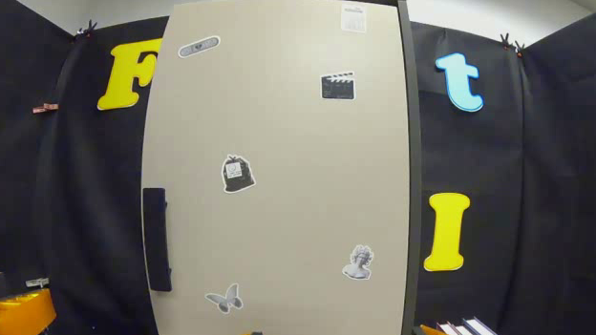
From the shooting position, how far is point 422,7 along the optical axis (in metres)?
1.003

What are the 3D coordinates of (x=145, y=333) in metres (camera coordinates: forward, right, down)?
(0.836, -0.558, 0.636)

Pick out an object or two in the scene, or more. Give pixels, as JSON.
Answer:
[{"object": "cabinet door", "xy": [288, 208]}, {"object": "tall dark handle", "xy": [155, 240]}]

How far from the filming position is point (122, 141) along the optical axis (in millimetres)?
904

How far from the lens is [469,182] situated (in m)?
0.880

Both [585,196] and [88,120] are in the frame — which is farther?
[88,120]

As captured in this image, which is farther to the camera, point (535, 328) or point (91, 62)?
point (91, 62)

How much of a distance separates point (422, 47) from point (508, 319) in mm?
1134

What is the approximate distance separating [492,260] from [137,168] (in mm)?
1234

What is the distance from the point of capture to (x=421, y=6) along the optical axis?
3.293ft

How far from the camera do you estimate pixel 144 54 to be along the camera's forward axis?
949 mm

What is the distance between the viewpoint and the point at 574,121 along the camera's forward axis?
2.066 feet

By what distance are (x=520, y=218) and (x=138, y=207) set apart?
4.195 feet

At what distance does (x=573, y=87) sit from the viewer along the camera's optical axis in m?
0.626

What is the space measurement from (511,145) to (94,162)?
142.3 cm

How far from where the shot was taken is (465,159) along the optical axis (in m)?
0.889

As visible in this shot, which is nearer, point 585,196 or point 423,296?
point 585,196

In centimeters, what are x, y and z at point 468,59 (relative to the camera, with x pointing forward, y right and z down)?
(93.4, 60.2, -46.5)
